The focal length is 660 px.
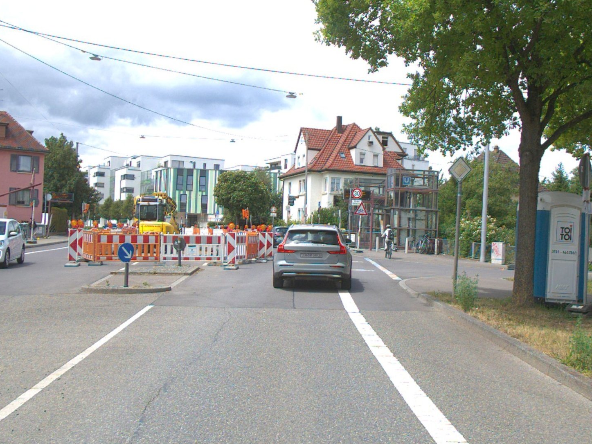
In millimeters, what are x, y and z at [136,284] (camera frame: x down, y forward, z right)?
(1413, 15671, -3795)

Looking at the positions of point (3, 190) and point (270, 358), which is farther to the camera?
point (3, 190)

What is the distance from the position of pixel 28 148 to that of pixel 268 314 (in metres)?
54.0

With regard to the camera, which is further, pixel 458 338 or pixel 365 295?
pixel 365 295

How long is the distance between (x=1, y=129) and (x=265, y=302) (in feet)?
177

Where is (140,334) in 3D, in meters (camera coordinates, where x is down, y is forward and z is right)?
(1.43, 8.81, -2.08)

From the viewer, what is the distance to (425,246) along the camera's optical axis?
39530 millimetres

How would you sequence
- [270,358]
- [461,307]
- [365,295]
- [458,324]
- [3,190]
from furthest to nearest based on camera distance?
1. [3,190]
2. [365,295]
3. [461,307]
4. [458,324]
5. [270,358]

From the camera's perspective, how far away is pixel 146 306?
1180 cm

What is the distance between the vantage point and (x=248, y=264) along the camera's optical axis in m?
24.3

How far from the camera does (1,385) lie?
6115 millimetres

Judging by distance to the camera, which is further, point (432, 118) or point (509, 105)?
point (432, 118)

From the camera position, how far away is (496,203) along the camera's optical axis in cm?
5370

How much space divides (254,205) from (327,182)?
28.6 feet

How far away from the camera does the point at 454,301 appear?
41.9 feet

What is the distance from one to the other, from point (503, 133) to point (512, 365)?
274 inches

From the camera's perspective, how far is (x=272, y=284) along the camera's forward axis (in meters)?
16.4

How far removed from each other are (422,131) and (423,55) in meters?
4.43

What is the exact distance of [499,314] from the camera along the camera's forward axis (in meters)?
10.8

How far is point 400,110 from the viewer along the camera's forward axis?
48.8ft

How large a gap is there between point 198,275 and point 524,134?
32.3ft

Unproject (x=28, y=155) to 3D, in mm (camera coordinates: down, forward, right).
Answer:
(-5729, 59454, -24203)

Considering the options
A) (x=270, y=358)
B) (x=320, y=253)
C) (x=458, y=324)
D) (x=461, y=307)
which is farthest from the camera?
(x=320, y=253)
